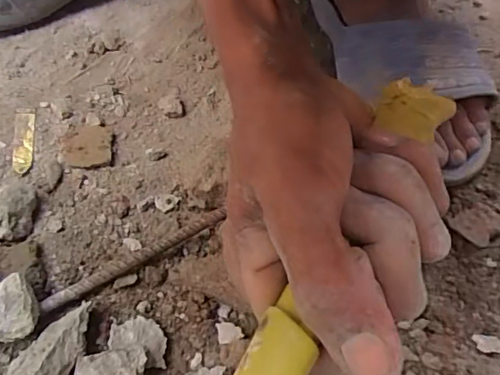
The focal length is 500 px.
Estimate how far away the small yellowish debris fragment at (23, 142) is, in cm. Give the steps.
Opposite edges: (25, 108), (21, 175)
True size ~ 5.1 cm
Size in the image = sqrt((25 - 21)**2 + (175 - 108)**2) = 67 px
Depth = focal length * true size / size in the image = 500 * 5.1 / 67 = 38.1 cm
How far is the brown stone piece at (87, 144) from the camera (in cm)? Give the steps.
Opposite edges: (61, 148), (113, 148)
True size ~ 3.9 cm
Size in the image = 113 - 61 = 52 px
Depth = focal length * true size / size in the image = 500 * 3.9 / 52 = 37.5 cm
